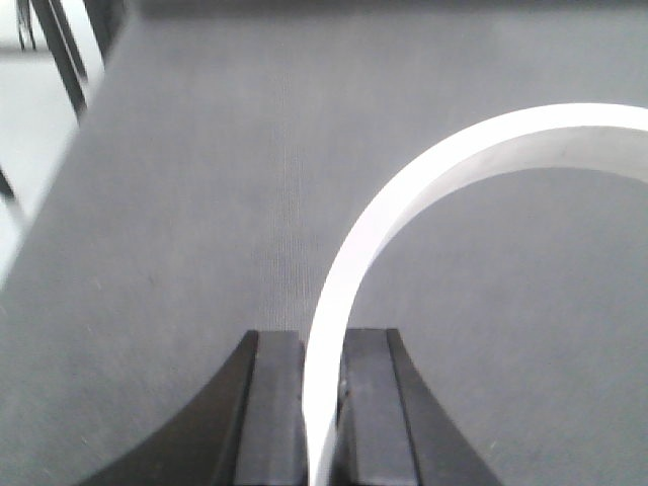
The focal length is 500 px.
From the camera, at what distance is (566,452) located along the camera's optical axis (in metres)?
0.33

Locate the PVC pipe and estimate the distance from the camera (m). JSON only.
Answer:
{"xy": [426, 171], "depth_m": 0.167}

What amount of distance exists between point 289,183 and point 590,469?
0.35m

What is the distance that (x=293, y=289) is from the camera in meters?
0.43

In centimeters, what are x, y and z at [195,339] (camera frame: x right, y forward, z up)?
(-9.0, 38.9, -9.3)

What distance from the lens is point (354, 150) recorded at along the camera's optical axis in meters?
0.57

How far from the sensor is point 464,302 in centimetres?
41.7

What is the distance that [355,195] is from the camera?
1.683 feet

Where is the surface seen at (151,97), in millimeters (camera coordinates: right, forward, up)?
(-207, 650, 156)

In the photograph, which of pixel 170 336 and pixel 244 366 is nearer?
pixel 244 366

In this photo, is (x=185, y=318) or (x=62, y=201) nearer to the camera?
(x=185, y=318)

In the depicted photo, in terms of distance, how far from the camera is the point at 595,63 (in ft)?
2.37

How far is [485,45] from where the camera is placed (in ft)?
2.48

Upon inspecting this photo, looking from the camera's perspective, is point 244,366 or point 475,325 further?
point 475,325

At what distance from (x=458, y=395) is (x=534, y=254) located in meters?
0.17

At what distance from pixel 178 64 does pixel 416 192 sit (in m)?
0.63

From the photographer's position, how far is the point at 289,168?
0.55 metres

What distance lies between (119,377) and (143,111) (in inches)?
14.38
